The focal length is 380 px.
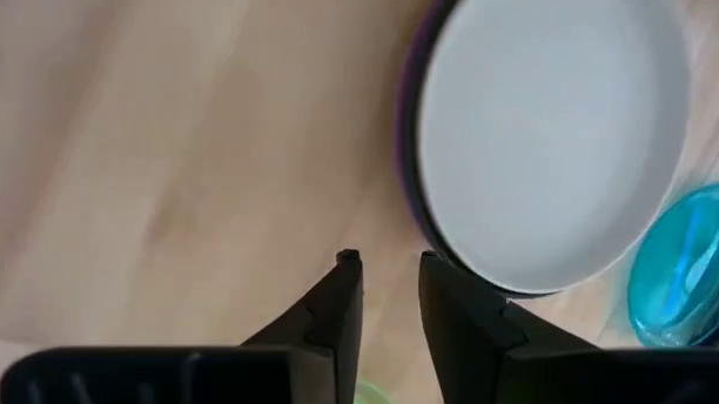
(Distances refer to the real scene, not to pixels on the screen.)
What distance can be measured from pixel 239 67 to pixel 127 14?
0.153ft

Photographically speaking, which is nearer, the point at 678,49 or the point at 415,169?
the point at 415,169

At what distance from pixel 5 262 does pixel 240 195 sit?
0.099 metres

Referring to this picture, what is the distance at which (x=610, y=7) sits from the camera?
0.761 ft

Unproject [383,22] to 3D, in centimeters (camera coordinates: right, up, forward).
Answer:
(1.2, 9.0, 19.1)

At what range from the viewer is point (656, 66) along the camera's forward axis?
0.256 meters

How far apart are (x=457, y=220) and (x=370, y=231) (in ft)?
0.167

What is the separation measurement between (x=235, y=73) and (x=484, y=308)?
0.495ft

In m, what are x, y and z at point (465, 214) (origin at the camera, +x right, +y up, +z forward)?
(0.062, -0.007, 0.223)

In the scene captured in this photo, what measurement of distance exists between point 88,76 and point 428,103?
6.07 inches

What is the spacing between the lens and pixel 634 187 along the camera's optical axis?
0.269 metres

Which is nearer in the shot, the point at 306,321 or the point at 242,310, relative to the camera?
the point at 306,321

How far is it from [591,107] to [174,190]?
253mm

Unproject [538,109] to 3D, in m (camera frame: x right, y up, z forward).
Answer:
(0.110, 0.056, 0.232)

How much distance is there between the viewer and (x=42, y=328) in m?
0.171

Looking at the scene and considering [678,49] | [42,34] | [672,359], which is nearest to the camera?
[672,359]

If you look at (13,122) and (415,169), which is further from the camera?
(415,169)

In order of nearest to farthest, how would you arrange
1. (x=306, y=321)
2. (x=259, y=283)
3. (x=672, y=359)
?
(x=672, y=359) < (x=306, y=321) < (x=259, y=283)

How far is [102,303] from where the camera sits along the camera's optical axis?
177 millimetres

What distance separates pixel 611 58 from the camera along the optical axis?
241 millimetres

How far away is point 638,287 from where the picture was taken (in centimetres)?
31.8

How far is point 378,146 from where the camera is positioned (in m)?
0.206

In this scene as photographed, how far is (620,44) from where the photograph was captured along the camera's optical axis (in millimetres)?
241
